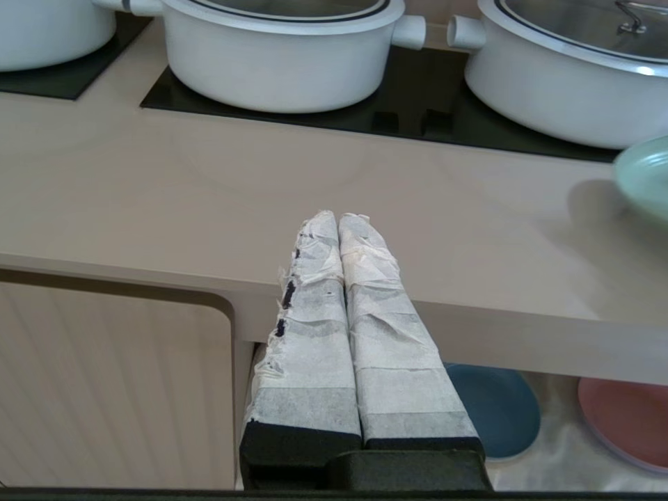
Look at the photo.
Comparing the blue plate at [497, 410] and the point at [172, 125], the smaller distance from the camera belongs to the point at [172, 125].
Between the pink plate at [643, 424] and the point at [148, 361], the nearer to the camera turns out to be the point at [148, 361].
The point at [296, 49] has a depth from the camera of 51.5 centimetres.
The blue plate at [497, 410] and the pink plate at [643, 424] are 25.1 centimetres apart.
The point at [148, 361] and the point at [172, 312] are 8.7 centimetres apart.
The camera depth at the point at [483, 292] is 40.2 centimetres.
Measured in 3D, the distance from the point at [232, 382] to the point at [151, 355] is 8.6 centimetres.
As far as I can tell, the point at [151, 355] is 42.5 centimetres from the camera.
